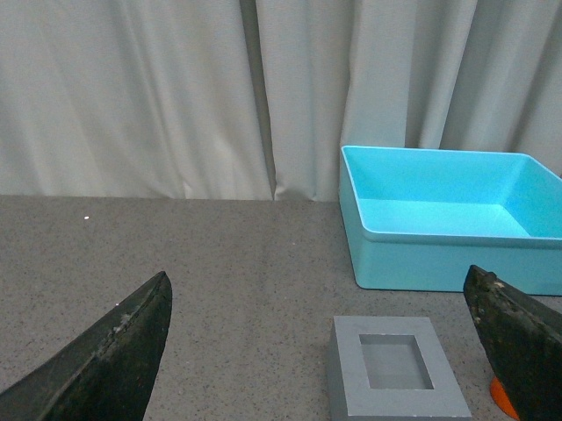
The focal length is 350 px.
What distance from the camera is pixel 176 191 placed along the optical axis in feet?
2.063

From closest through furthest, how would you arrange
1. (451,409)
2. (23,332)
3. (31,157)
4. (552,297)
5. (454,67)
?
(451,409)
(23,332)
(552,297)
(454,67)
(31,157)

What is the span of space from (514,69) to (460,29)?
12.2cm

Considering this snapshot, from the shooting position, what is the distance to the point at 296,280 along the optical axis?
0.470m

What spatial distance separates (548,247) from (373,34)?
347 mm

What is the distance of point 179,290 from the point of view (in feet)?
1.473

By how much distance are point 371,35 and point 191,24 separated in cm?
24.8

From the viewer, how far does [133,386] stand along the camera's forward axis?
7.7cm

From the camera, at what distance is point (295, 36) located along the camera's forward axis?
478mm

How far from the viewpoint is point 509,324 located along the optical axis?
8.1 cm

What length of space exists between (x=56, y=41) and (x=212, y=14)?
228mm

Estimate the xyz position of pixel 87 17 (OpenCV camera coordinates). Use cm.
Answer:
(-26.5, -27.2, 47.6)

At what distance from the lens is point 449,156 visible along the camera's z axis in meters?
0.600

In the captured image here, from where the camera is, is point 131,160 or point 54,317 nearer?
point 54,317

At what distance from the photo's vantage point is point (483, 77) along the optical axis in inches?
21.49

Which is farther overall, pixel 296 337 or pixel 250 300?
pixel 250 300

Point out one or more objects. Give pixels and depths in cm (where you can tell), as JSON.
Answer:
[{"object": "box", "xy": [439, 250], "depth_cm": 40.7}, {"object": "orange cylinder", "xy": [500, 398]}, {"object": "square-recess cube", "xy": [395, 377], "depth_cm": 28.7}]

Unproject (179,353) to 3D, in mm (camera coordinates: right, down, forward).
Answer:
(-108, 147, 374)
